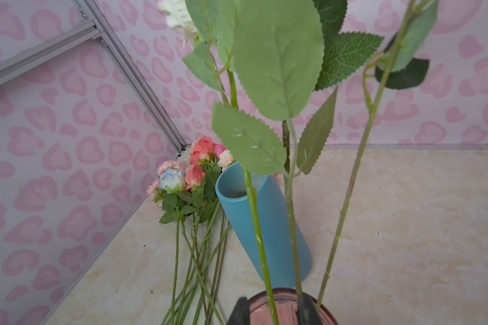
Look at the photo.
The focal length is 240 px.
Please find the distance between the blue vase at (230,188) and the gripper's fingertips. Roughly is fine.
24 centimeters
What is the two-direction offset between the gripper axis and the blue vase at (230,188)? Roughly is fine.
5 centimeters left, 7 centimeters down
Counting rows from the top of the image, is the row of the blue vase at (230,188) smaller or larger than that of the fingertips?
smaller
